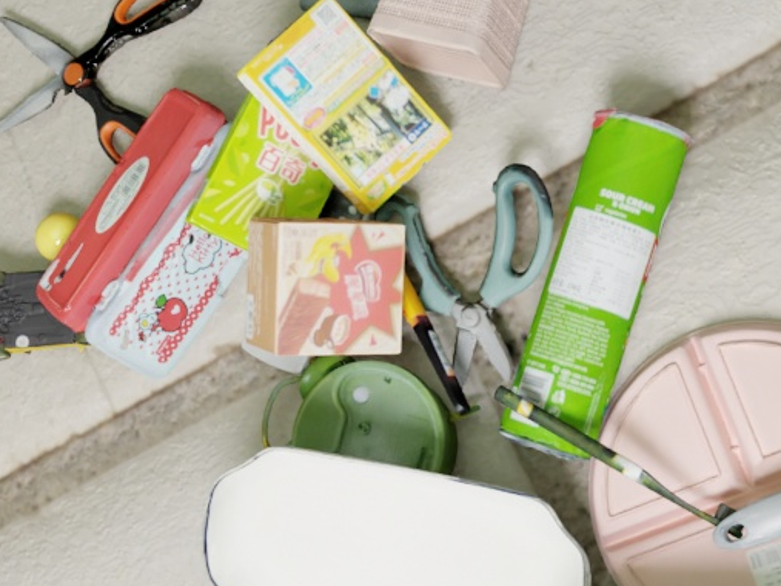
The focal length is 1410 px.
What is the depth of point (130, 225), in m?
1.039
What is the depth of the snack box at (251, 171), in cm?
104.6
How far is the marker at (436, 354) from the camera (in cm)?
100.6
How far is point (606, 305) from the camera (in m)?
0.938
